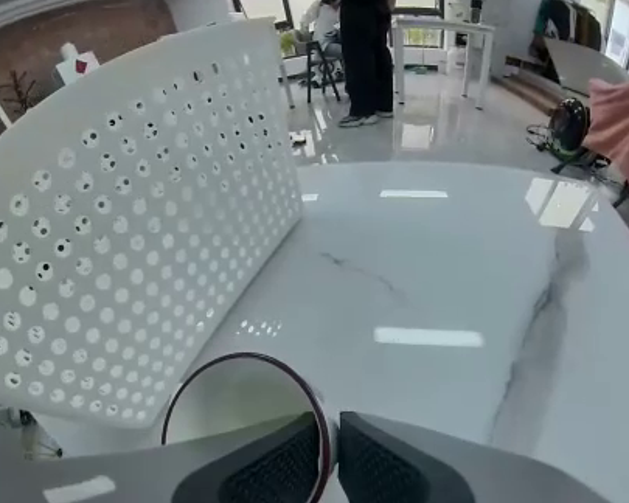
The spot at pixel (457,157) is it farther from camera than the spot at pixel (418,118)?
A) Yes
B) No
B) No
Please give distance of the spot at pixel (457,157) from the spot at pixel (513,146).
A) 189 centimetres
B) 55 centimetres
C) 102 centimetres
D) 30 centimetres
B) 55 centimetres
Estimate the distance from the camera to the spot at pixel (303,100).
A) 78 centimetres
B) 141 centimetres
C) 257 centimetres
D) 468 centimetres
C) 257 centimetres
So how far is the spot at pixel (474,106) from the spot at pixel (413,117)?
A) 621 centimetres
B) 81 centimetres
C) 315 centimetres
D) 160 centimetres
B) 81 centimetres
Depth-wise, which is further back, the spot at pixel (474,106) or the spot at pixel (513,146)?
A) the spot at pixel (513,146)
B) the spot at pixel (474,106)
B) the spot at pixel (474,106)
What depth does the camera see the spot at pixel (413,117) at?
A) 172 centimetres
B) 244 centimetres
A) 172 centimetres
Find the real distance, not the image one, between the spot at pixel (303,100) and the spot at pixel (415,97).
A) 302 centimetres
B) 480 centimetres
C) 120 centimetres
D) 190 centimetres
C) 120 centimetres
